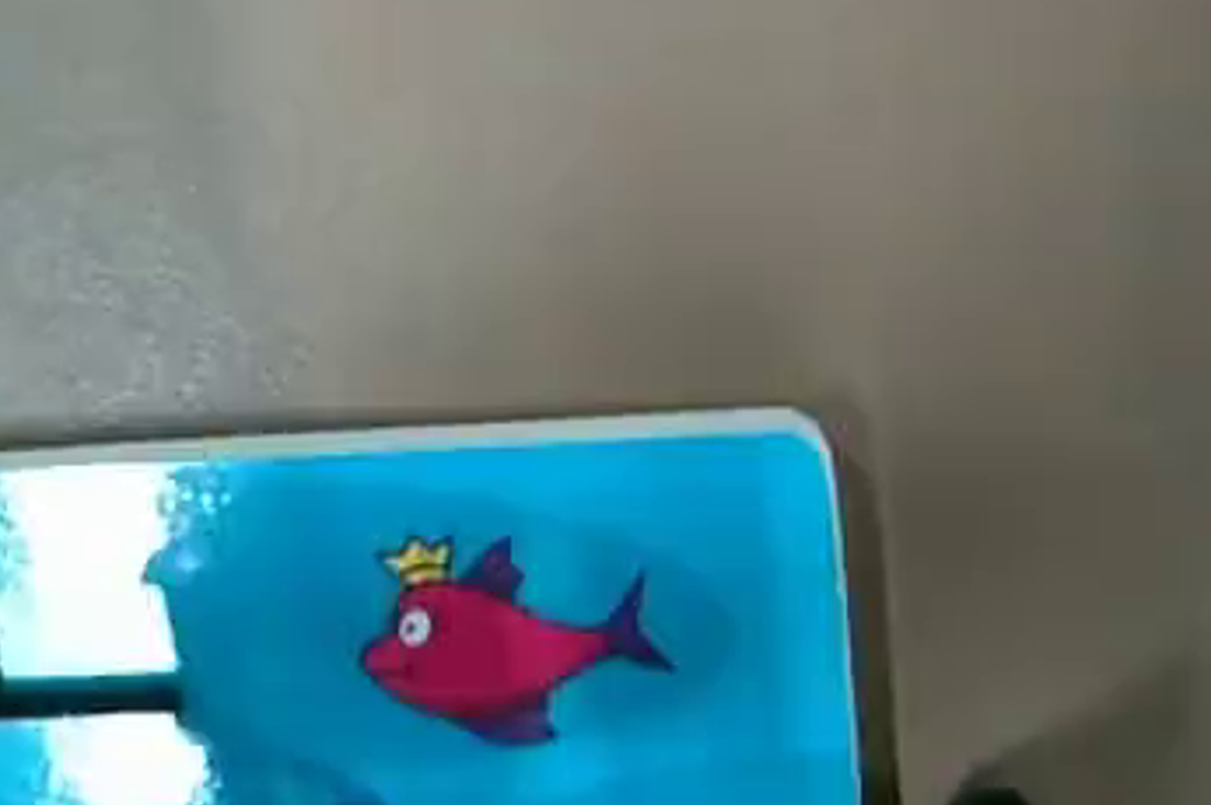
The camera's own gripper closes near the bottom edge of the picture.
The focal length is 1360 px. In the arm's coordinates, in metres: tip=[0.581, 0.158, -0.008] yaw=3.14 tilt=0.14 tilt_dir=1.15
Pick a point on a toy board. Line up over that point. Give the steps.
Toy board: at (649, 705)
Where the gripper would land: (692, 792)
Gap right in the picture ≈ -0.002 m
Gap up in the picture ≈ 0.019 m
Picture right, in the arm's axes = (cos(yaw), sin(yaw)) = (cos(3.14), sin(3.14)) = (-1.000, 0.002)
Picture up, in the arm's axes = (-sin(yaw), cos(yaw)) = (-0.002, -1.000)
Move = gap right × picture right + gap up × picture up = -0.002 × (-1.000, 0.002) + 0.019 × (-0.002, -1.000) = (0.002, -0.019) m
New position = tip + move = (0.581, 0.158) + (0.002, -0.019) = (0.583, 0.139) m
Distance to move = √(0.002² + (-0.019)²) = 0.019 m
Lined up already (within 0.02 m)? 0.019 < 0.02, so yes
